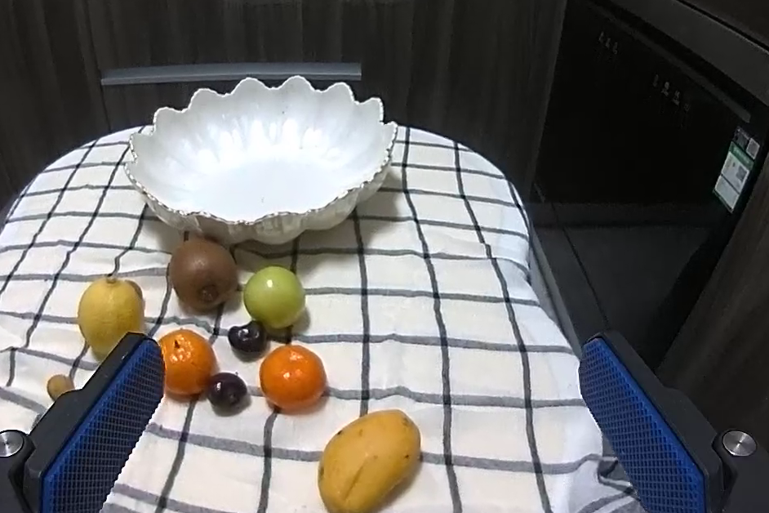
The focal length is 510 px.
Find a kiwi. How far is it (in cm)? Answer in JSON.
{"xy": [202, 272], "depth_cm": 37.9}
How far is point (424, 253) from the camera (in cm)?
46.9
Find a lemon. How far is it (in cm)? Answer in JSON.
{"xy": [108, 314], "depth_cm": 32.2}
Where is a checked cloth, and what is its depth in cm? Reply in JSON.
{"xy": [446, 280], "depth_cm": 43.6}
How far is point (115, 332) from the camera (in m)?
0.324
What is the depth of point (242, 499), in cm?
26.2
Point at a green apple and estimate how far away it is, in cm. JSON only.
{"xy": [274, 296], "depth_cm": 36.7}
